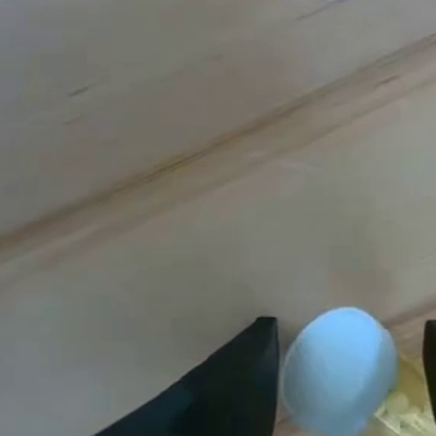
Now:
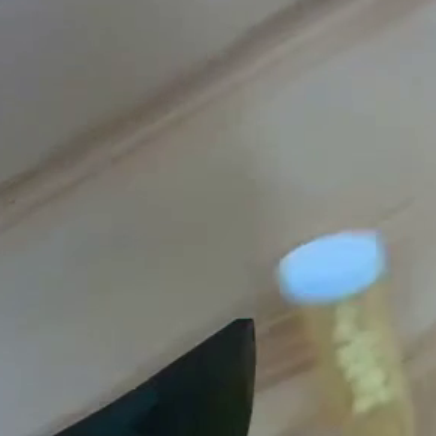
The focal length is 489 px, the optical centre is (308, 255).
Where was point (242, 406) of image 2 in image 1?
on the gripper
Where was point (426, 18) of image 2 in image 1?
out of view
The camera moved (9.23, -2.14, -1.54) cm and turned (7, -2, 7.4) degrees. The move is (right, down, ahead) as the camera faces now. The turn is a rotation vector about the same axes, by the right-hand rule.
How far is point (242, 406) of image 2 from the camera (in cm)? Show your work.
In image 1: it moves with the camera, so can't triangulate
Depth ≈ 9.2 cm
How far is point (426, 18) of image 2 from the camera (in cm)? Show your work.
In image 1: out of view, so can't triangulate
Depth ≈ 13.2 cm
